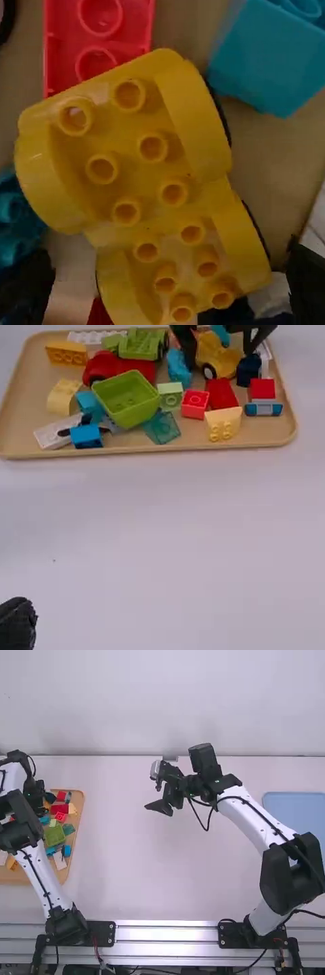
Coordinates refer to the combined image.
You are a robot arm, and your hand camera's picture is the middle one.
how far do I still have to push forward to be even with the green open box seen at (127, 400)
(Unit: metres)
0.401 m
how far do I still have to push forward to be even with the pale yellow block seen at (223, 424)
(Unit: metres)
0.366 m
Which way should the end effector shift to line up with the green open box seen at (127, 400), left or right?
Left
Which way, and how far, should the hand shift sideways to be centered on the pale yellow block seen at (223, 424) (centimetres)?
Right by 1.0 cm
